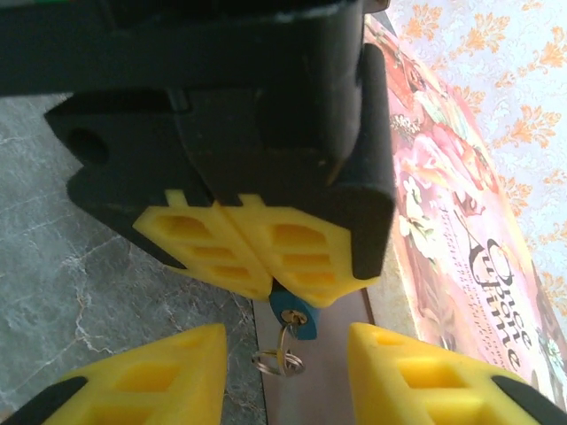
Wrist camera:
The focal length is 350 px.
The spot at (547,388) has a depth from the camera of 15.9cm.
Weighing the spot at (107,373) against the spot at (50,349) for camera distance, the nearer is the spot at (107,373).
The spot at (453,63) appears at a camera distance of 49.7cm.
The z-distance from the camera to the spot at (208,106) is 3.8cm.
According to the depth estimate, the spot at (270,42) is 3.1cm from the camera.
